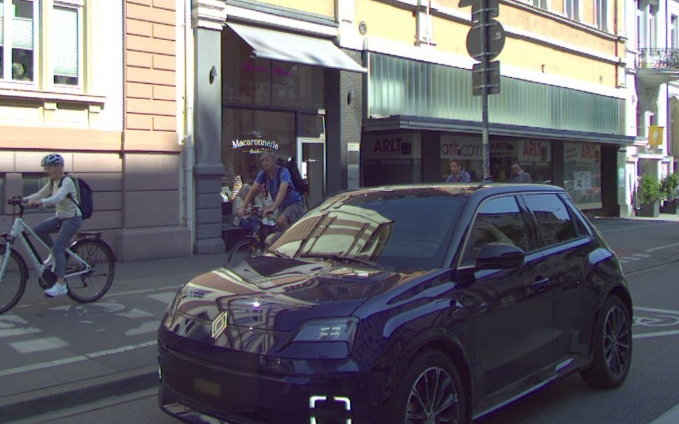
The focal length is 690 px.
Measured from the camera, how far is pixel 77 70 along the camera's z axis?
10464 millimetres

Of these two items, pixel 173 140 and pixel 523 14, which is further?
pixel 523 14

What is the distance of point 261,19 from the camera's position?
13.3 metres

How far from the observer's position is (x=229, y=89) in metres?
18.1

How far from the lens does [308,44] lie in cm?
1406

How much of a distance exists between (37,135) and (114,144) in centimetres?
136

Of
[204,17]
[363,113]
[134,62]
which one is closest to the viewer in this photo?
[134,62]

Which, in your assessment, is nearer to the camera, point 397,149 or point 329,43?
point 329,43

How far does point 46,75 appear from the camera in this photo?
9.84m

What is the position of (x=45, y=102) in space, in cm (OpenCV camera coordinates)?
(-447, -159, 984)

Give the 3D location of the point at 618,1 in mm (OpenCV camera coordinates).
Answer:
(10153, -7613, 27819)

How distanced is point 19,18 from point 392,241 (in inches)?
284

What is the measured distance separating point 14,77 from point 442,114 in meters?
11.2

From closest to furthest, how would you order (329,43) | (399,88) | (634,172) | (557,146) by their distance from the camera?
(329,43), (399,88), (557,146), (634,172)

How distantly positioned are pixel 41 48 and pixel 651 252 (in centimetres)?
1267

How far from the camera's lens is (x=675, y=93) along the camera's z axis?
107 ft

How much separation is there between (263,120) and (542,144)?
9596 millimetres

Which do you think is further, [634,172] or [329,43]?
[634,172]

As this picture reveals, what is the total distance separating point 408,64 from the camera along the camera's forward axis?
666 inches

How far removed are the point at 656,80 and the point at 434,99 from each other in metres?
16.0

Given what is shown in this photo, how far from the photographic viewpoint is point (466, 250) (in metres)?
5.07

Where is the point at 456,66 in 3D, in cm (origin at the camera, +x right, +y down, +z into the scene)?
(292, -365, 1852)

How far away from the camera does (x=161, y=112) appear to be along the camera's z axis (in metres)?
11.5
